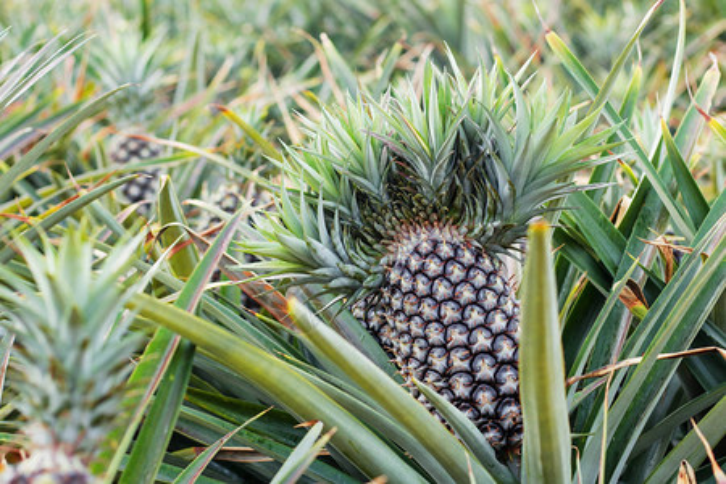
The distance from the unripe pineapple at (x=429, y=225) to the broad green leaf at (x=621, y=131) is nineteen centimetres.
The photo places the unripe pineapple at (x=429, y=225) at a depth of seventy-five centimetres.
